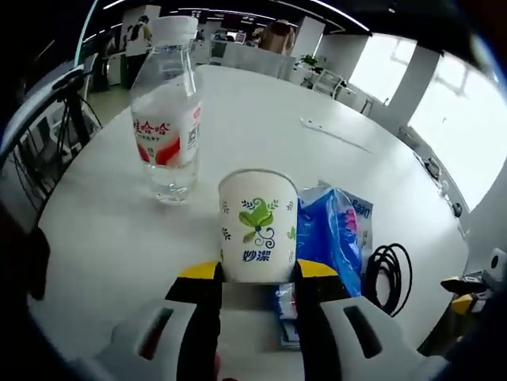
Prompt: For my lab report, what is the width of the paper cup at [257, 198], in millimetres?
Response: Somewhere near 50 millimetres.

